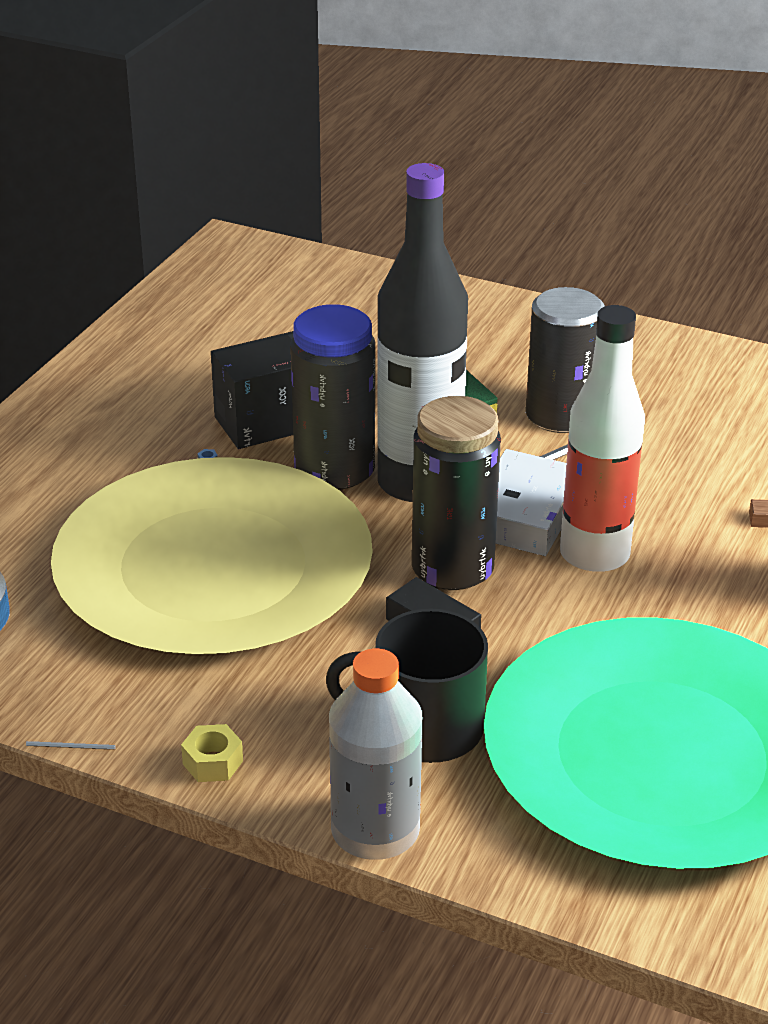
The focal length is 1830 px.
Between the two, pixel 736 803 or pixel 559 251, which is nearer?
pixel 736 803

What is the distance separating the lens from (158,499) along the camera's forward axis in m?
1.596

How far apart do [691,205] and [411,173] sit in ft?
8.234

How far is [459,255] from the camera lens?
368.0 centimetres

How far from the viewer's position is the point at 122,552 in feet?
5.068

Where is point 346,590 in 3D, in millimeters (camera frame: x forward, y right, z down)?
(1485, -30, 64)

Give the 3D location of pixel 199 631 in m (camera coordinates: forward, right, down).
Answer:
(1.454, -0.147, 0.095)

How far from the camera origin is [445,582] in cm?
150.2

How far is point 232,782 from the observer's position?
4.374 feet

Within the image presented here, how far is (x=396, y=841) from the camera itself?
1.268 metres

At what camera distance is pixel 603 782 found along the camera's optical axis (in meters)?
1.329

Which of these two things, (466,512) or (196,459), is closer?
(466,512)

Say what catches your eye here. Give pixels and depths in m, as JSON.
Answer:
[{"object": "bottle", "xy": [604, 451], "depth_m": 1.461}, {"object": "nut", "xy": [212, 743], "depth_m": 1.354}]

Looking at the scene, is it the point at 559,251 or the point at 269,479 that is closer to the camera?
the point at 269,479

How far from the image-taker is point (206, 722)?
1.384 m

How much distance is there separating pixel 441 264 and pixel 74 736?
1.577 ft

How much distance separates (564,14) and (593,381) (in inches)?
125.00

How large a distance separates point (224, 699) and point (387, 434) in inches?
11.98
